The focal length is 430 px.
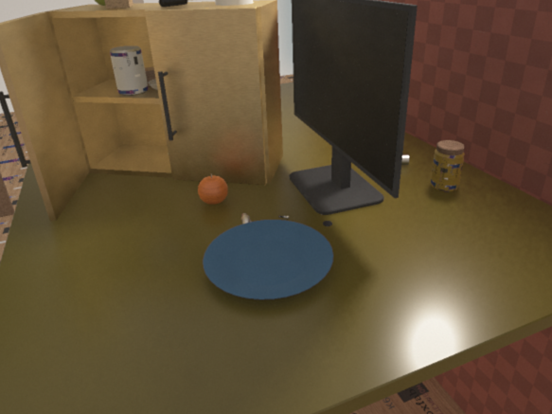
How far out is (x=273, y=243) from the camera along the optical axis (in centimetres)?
86.1

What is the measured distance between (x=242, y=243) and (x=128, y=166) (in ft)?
1.66

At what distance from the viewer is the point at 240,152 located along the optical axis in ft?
3.44

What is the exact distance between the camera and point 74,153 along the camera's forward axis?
43.16 inches

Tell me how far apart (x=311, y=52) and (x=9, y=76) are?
2.081 feet

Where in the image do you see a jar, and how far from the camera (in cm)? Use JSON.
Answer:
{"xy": [447, 166], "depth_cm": 98.1}

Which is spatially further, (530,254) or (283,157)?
(283,157)

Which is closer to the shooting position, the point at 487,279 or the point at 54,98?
the point at 487,279

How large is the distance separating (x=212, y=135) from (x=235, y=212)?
0.21 m

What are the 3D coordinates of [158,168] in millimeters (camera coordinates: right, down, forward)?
(-318, -107, 1169)

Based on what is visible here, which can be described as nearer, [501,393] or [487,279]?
[487,279]

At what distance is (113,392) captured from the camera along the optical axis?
1.942 feet

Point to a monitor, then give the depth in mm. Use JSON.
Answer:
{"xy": [351, 94], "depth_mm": 857}

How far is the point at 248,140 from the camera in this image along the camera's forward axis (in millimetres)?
1030

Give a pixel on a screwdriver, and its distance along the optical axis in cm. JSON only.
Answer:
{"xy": [176, 0], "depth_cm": 97.4}

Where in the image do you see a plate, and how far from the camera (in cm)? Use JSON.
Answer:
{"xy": [268, 259], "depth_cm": 81.9}

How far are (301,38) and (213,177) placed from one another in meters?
0.41

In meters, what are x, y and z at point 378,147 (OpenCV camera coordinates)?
(0.191, -0.112, 0.800)

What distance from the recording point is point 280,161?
120.8 cm

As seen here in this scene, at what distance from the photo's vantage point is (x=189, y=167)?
3.614ft

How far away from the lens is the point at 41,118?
92.8cm
